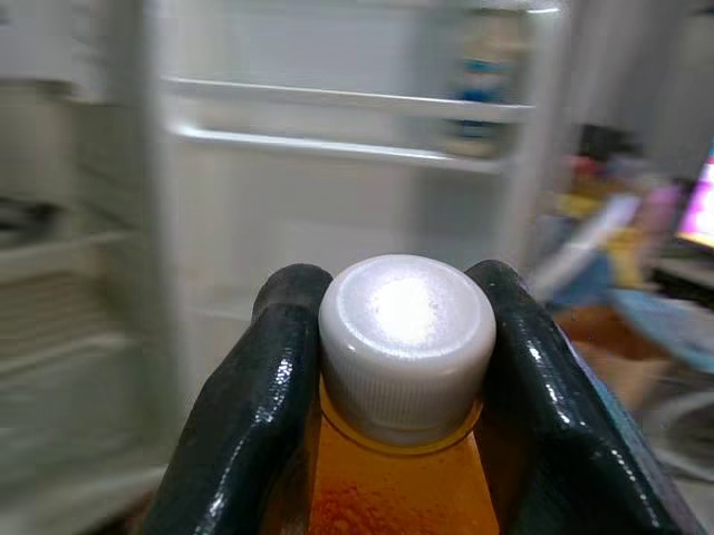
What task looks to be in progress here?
Moving a bottle into or out of a fridge.
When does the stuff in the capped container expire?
Can't tell the expiry date from this photo.
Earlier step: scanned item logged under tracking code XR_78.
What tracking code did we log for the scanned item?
The logged tracking code was XR_78.
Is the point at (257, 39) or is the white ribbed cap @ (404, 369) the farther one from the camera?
I'd go with the point at (257, 39).
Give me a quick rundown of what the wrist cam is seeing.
Two glossy black gripper fingers are in the foreground around an orange container with a white cap. Behind them is an open, mostly empty fridge with door shelves, blurred. There's colorful clutter and part of a bright screen off to the right.
